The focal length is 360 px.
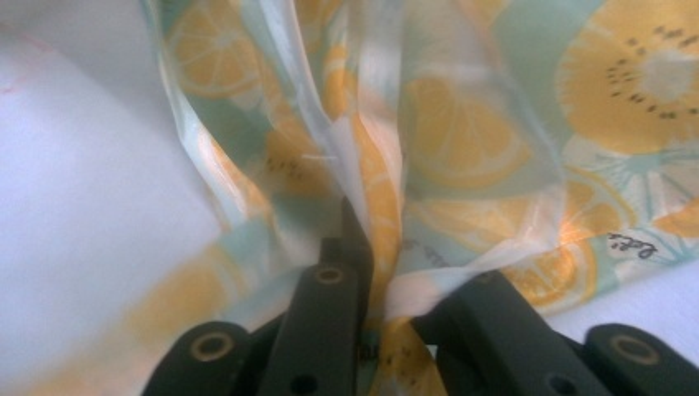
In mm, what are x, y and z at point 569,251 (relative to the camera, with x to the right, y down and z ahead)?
(58, 14, 93)

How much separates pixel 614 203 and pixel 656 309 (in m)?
0.03

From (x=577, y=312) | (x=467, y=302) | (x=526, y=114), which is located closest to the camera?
(x=467, y=302)

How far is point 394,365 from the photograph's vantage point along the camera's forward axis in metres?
0.07

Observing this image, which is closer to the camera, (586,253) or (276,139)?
(586,253)

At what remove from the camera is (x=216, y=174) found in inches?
4.37

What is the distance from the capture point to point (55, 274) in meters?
0.11

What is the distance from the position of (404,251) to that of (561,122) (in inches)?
2.70

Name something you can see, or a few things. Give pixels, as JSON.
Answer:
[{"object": "handle", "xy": [363, 124]}]

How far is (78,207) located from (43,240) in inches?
0.56

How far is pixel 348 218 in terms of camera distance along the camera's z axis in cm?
9.1

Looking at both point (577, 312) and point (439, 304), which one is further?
point (577, 312)

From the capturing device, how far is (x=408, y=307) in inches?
2.95

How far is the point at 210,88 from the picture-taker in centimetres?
12.0

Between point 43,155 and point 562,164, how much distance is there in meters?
0.17

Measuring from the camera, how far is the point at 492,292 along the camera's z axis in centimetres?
6.6

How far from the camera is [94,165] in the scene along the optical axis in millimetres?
124

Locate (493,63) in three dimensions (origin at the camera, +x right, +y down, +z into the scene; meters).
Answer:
(0.048, -0.044, 0.118)
